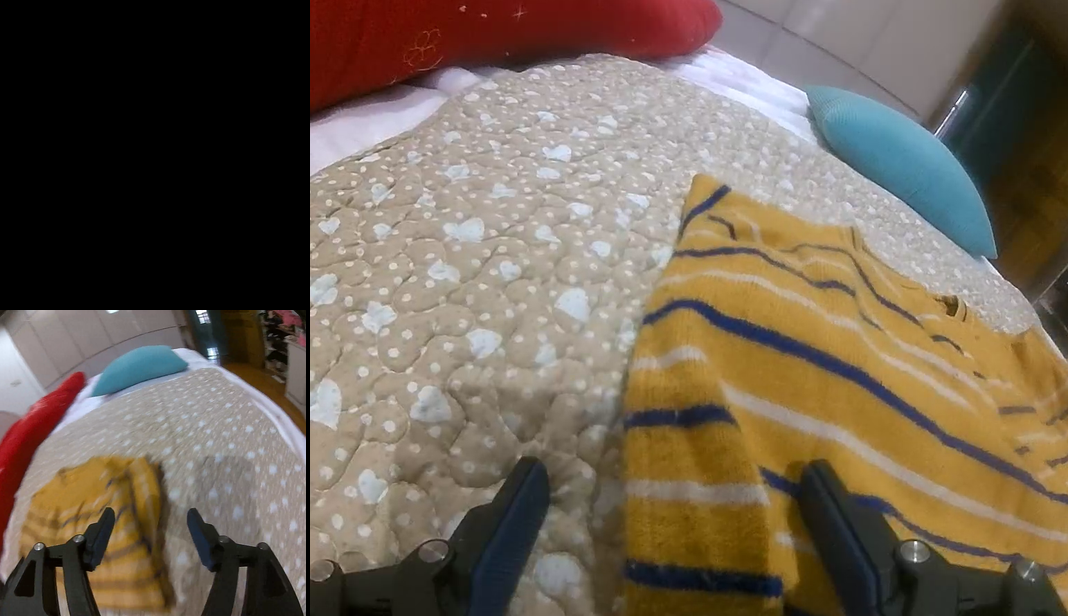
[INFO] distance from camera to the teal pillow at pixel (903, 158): 62.1 cm
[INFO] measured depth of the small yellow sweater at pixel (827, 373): 13.3 cm
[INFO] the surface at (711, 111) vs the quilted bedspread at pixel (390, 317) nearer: The quilted bedspread at pixel (390, 317)
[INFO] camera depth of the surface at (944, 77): 153.5 cm
